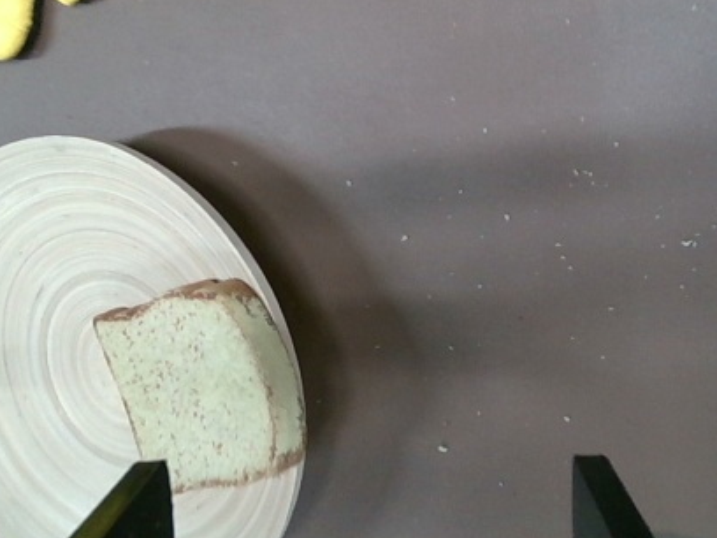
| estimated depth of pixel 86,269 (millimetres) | 459 |
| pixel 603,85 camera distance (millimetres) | 299 |
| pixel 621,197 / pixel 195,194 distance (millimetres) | 222 |
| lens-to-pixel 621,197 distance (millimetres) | 308 |
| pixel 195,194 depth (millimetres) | 377 |
